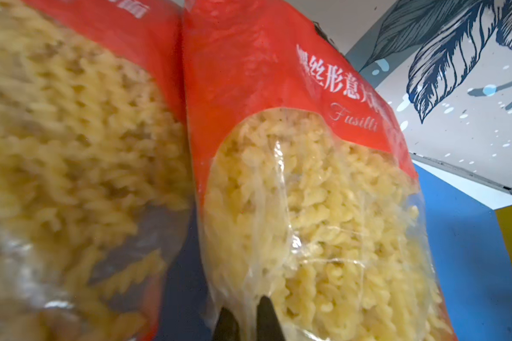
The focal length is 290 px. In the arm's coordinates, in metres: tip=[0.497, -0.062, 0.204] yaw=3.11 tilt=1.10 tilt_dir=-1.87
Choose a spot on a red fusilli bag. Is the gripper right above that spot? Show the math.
Red fusilli bag: at (303, 205)
Spot straight below the gripper: (193, 320)
Error right in the picture ~ 0.021 m
Error up in the picture ~ 0.035 m
Picture right, in the arm's axes = (cos(yaw), sin(yaw)) = (cos(3.11), sin(3.11)) = (-1.000, 0.032)
Picture up, in the arm's axes = (-sin(yaw), cos(yaw)) = (-0.032, -1.000)
Move = error right * picture right + error up * picture up = 0.021 * (-1.000, 0.032) + 0.035 * (-0.032, -1.000) = (-0.022, -0.034) m
New position = tip + move = (0.497, -0.062) + (-0.022, -0.034) = (0.475, -0.096) m
Length of the move = sqrt((-0.022)**2 + (-0.034)**2) = 0.040 m
Lined up (within 0.02 m)? 0.040 >= 0.02, so no
